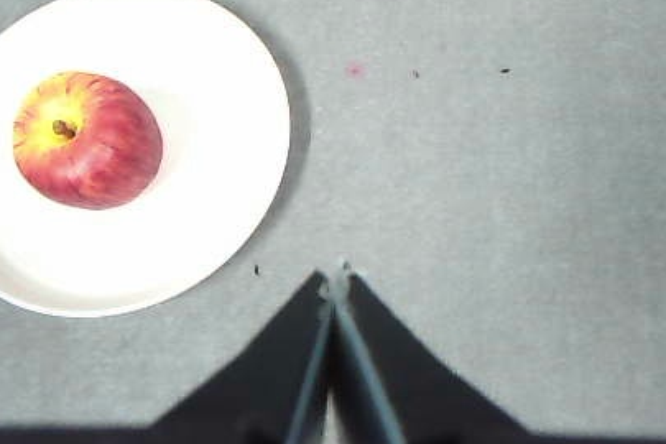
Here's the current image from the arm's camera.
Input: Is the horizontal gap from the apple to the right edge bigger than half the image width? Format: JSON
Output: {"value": "yes"}
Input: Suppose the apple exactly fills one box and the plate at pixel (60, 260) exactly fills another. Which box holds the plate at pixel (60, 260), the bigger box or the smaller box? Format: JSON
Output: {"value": "the bigger box"}
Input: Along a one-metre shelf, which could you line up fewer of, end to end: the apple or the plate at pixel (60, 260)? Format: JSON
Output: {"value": "the plate"}
